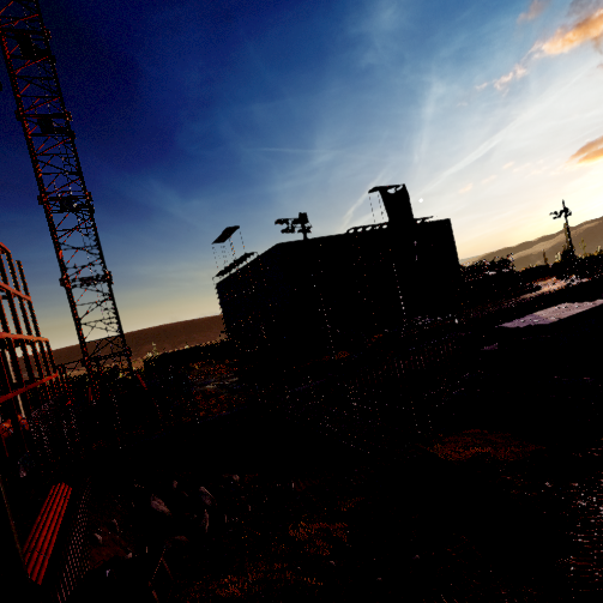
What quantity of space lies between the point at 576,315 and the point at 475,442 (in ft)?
17.8

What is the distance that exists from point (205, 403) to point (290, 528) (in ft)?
56.5

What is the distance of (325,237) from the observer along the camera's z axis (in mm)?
41051

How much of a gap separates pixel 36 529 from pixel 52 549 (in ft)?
3.32

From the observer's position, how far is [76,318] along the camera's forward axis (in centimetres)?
2354

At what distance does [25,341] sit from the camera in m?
34.8

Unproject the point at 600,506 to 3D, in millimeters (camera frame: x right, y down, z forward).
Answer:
(5981, 4109, 7308)

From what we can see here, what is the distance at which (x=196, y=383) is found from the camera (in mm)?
38207

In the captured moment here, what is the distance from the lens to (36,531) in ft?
34.5

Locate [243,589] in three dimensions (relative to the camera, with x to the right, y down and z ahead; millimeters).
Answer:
(-1140, 5751, 7312)

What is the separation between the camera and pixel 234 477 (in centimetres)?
1988

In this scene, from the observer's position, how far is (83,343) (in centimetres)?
2555

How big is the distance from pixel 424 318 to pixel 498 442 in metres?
23.1

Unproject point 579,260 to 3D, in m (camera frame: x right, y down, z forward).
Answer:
(38.71, -5.53, 53.05)

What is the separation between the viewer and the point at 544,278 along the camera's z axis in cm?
6668

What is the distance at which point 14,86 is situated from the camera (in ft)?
77.8
